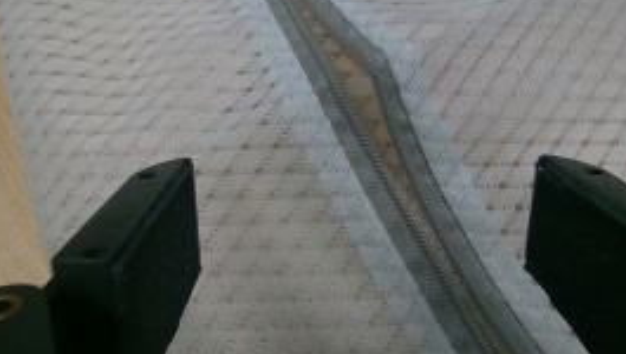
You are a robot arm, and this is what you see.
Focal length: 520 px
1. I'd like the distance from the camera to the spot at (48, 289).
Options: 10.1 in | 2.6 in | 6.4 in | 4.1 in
2.6 in
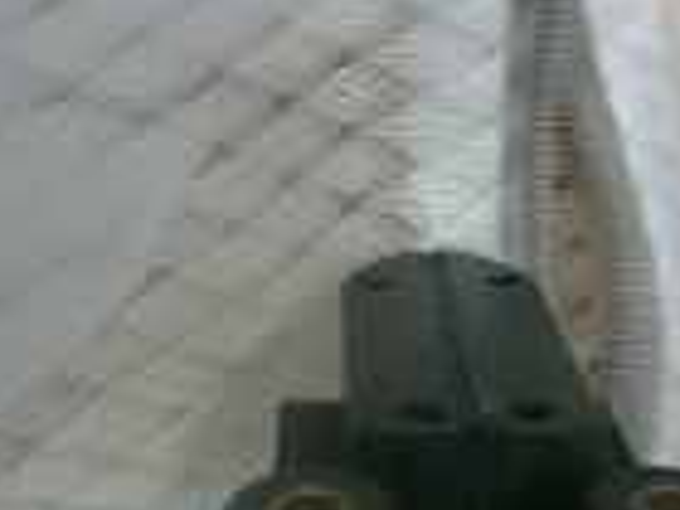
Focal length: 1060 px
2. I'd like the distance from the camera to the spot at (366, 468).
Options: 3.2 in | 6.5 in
3.2 in
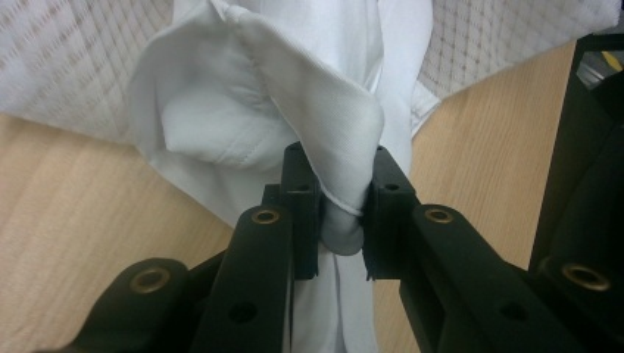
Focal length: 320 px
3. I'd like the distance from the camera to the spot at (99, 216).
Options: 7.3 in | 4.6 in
4.6 in
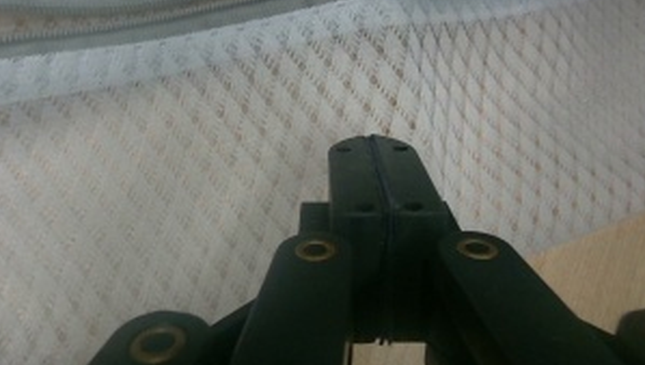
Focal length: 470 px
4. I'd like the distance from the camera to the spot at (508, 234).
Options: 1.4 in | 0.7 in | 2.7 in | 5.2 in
5.2 in
